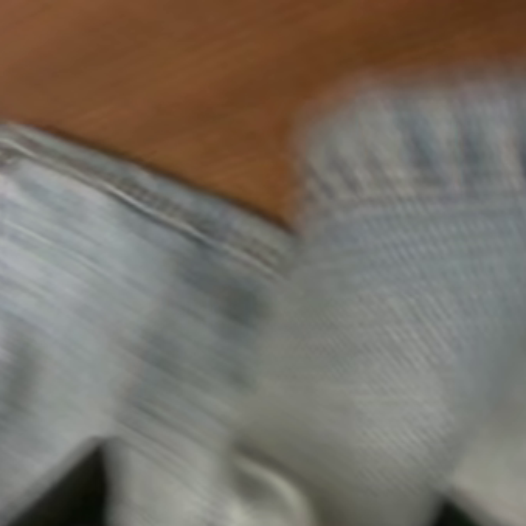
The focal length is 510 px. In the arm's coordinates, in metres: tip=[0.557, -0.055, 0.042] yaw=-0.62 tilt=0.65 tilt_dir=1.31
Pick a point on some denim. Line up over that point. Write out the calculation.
Denim: pixel (470, 343)
Spot straight below the gripper: (293, 432)
Offset right in the picture: about 0.047 m
Offset up in the picture: about 0.024 m
Picture right, in the arm's axes = (cos(yaw), sin(yaw)) = (cos(-0.62), sin(-0.62)) = (0.814, -0.581)
Picture up, in the arm's axes = (-sin(yaw), cos(yaw)) = (0.581, 0.814)
Move = offset right * picture right + offset up * picture up = 0.047 * (0.814, -0.581) + 0.024 * (0.581, 0.814) = (0.052, -0.008) m
Target = tip + move = (0.557, -0.055) + (0.052, -0.008) = (0.609, -0.063) m
Distance to move = sqrt(0.052^2 + (-0.008)^2) = 0.053 m
Already lined up (within 0.02 m)? 0.053 >= 0.02, so no
